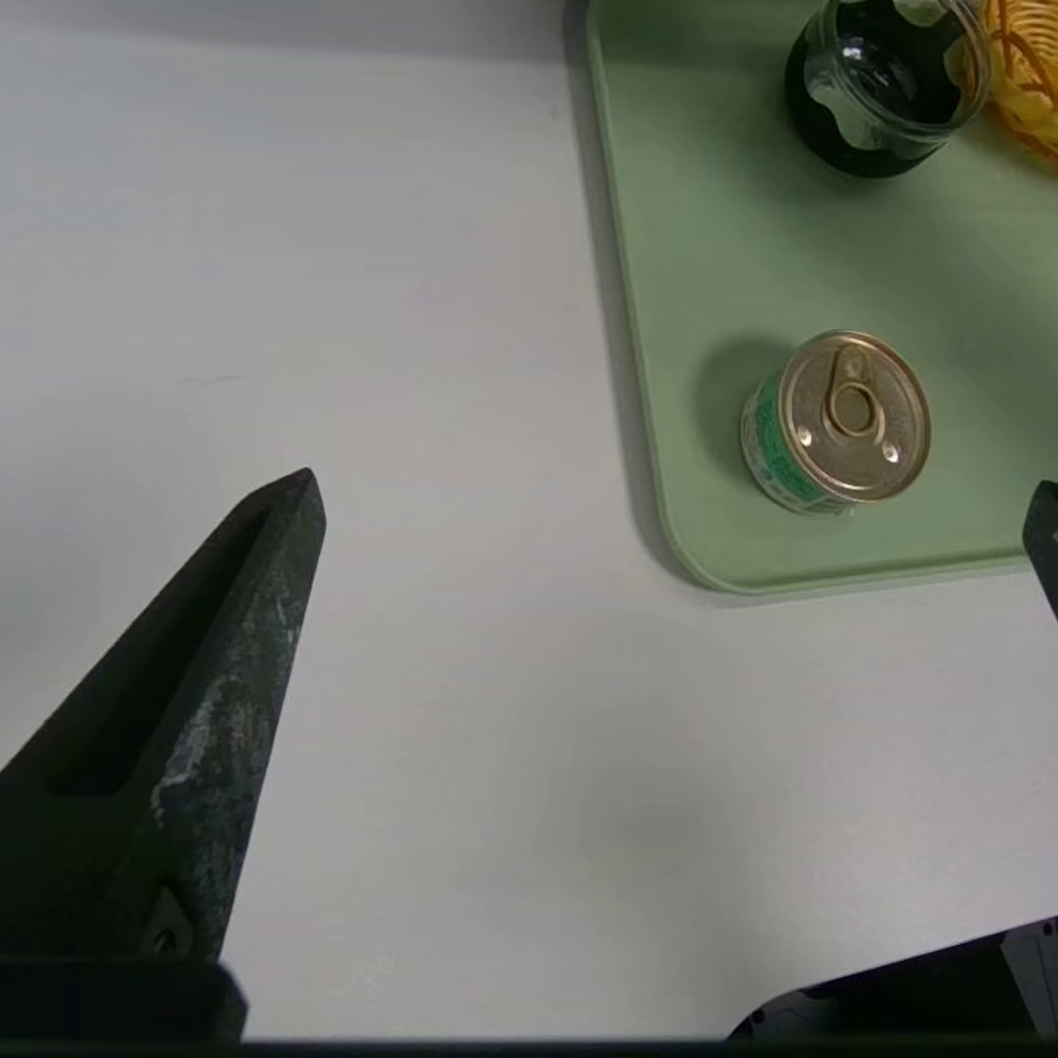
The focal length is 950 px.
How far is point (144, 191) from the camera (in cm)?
32.2
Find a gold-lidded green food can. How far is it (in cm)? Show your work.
Position in the image: (838, 420)
Edge pixels: (768, 496), (908, 367)
Apparent size = sqrt((908 - 768)^2 + (496 - 367)^2) = 190 px
Physical size ≈ 7.2 cm
Depth = focal length * physical size / apparent size = 950 * 7.2 / 190 = 36.0 cm
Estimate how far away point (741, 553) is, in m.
0.36
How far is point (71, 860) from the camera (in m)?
0.07
